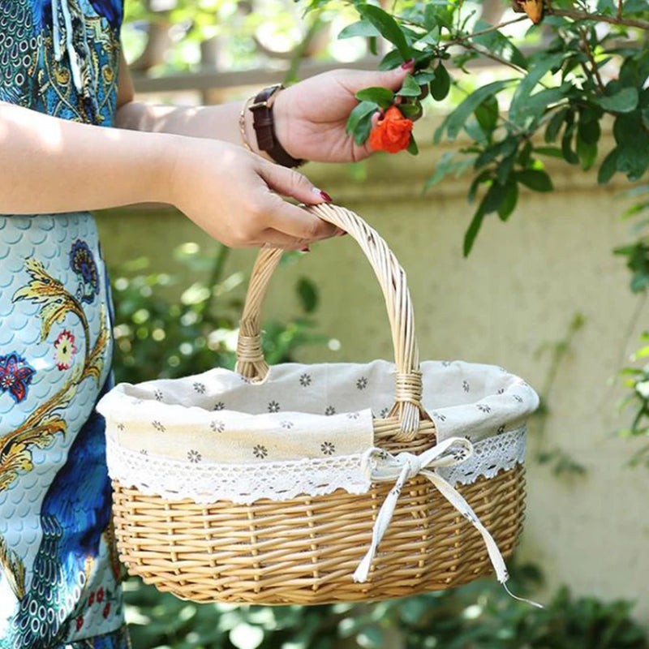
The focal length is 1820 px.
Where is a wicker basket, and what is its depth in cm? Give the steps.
Pixel: (335, 519)
Opposite edges: (147, 581), (520, 464)
Apparent span = sqrt((520 - 147)**2 + (581 - 464)**2) = 391 px
Physical span ~ 29.8 cm
Distance = focal length * physical span / apparent span = 1820 * 29.8 / 391 = 138.7 cm
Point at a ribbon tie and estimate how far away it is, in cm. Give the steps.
Pixel: (426, 468)
Opposite edges: (369, 449), (541, 606)
Apparent span = sqrt((541 - 369)**2 + (606 - 449)**2) = 233 px
Physical span ~ 17.3 cm
Distance = focal length * physical span / apparent span = 1820 * 17.3 / 233 = 135.1 cm
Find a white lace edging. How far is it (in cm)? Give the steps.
Pixel: (288, 472)
Opposite edges: (113, 479), (522, 462)
Apparent span = sqrt((522 - 113)**2 + (479 - 462)**2) = 409 px
Physical span ~ 30.9 cm
Distance = focal length * physical span / apparent span = 1820 * 30.9 / 409 = 137.5 cm
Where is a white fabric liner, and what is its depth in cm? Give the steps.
Pixel: (298, 428)
Opposite edges: (110, 441), (535, 406)
Apparent span = sqrt((535 - 110)**2 + (441 - 406)**2) = 426 px
Physical span ~ 32.7 cm
Distance = focal length * physical span / apparent span = 1820 * 32.7 / 426 = 139.7 cm
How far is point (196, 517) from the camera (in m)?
1.39
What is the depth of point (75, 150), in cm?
138.2
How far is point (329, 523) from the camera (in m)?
1.37
